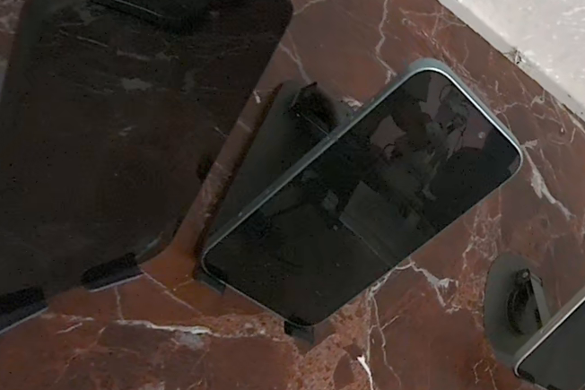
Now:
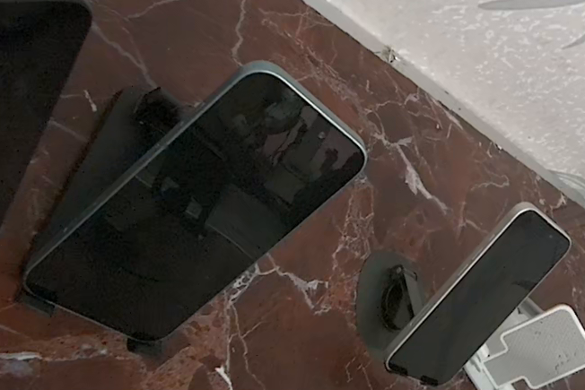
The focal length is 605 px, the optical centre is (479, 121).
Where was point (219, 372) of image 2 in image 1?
[360, 361]
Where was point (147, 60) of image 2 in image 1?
[302, 56]
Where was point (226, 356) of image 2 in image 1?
[366, 346]
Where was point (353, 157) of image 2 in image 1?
[507, 158]
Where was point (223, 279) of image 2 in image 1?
[376, 272]
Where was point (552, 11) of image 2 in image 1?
out of view
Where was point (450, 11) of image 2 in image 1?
[581, 12]
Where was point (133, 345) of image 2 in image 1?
[289, 328]
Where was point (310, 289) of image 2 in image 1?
[442, 286]
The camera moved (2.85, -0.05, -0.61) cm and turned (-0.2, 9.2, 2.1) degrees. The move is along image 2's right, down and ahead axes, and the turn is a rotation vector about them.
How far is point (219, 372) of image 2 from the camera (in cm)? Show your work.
Match in image 1: (360, 361)
Lens distortion: small, but non-square pixels can throw off triangulation
Depth by eye ≈ 34.5 cm
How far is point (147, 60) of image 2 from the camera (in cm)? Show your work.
Match in image 1: (302, 56)
Lens distortion: small
Without the rotation = (302, 56) rotated by (0.2, -9.2, -2.1) degrees = (188, 58)
Parallax in x = 188 - 147 = 41 px
Pixels from centre = 188 - 479 = -291 px
Depth = (focal length · move right - pixels from centre · move ahead) / parallax = (605 · 2.85 - (-291) · (-0.61)) / 41 = (1724.25 - 177.51) / 41 = 1546.74 / 41 = 37.7 cm
